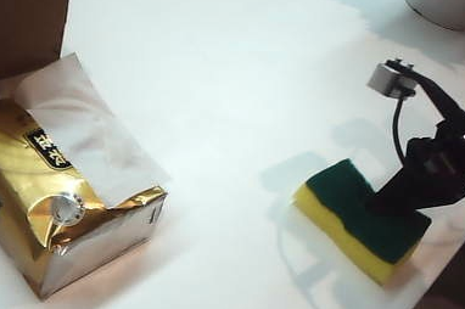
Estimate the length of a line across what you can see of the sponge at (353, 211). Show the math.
Physical size ≈ 10.4 cm
Opposite edges: (311, 176), (409, 256)
Apparent size = √((409 − 311)² + (256 − 176)²) = 127 px
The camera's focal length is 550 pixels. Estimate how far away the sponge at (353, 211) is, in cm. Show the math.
Distance = focal length × physical size ÷ apparent size = 550 × 10.4 ÷ 127 = 45.0 cm
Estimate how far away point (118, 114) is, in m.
0.52
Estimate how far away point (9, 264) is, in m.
0.38
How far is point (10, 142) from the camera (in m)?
0.38
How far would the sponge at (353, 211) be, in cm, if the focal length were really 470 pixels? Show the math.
Distance = focal length × physical size ÷ apparent size = 470 × 10.4 ÷ 127 = 38.5 cm
